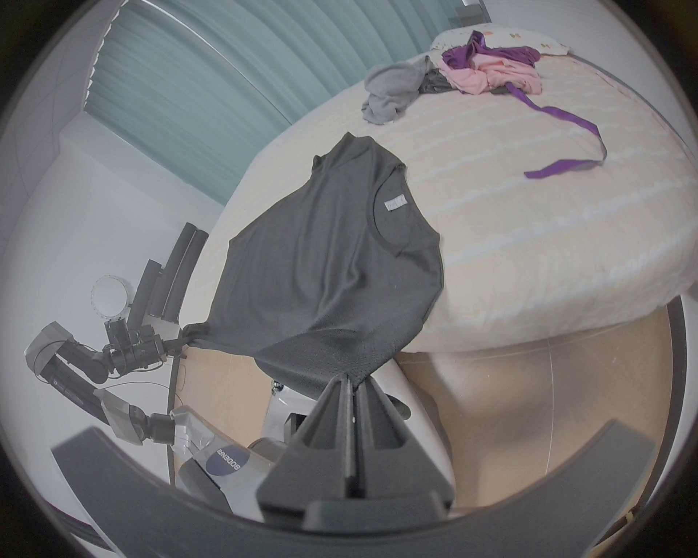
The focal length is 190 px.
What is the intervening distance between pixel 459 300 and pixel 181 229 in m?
2.838

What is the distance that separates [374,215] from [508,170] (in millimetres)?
211

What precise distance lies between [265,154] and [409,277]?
1.383 meters

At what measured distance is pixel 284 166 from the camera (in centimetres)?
66.4

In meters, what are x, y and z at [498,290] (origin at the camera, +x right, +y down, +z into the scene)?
(0.154, 0.012, 0.163)

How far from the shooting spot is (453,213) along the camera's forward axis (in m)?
0.215

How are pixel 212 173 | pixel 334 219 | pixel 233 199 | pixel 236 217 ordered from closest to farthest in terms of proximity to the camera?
pixel 334 219
pixel 236 217
pixel 233 199
pixel 212 173

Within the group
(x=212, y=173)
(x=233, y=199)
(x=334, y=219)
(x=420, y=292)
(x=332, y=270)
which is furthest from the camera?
(x=212, y=173)

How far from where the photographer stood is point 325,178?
0.413 metres

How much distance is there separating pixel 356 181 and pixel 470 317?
1.006ft

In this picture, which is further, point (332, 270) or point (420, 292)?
point (332, 270)

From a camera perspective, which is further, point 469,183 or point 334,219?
point 334,219

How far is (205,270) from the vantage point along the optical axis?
719 mm

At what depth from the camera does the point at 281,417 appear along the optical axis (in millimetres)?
430

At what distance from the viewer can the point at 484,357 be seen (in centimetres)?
44.1

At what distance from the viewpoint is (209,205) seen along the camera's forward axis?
2.151 meters

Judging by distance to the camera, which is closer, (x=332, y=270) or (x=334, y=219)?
(x=332, y=270)

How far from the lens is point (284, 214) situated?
45.0 centimetres

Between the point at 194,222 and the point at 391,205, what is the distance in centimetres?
275.4

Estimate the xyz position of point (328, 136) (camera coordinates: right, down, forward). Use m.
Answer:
(-0.072, -0.498, 0.563)

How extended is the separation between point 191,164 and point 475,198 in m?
2.806

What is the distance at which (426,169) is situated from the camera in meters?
0.268

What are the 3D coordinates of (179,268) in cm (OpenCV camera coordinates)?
(-197.2, -11.7, 173.4)
